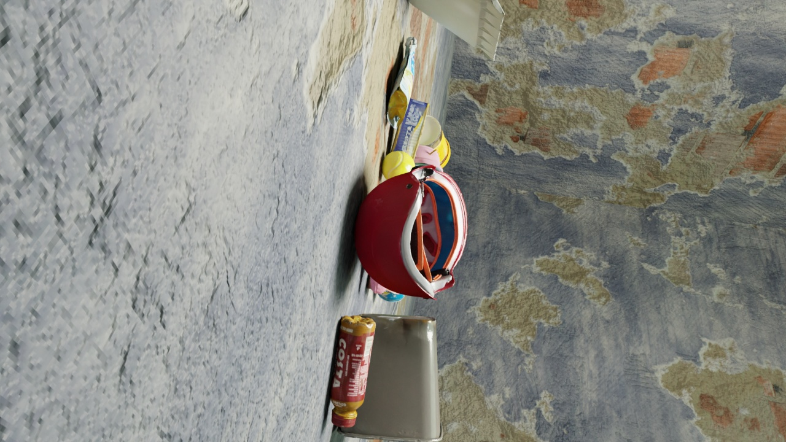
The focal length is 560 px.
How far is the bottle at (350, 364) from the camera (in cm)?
92.0
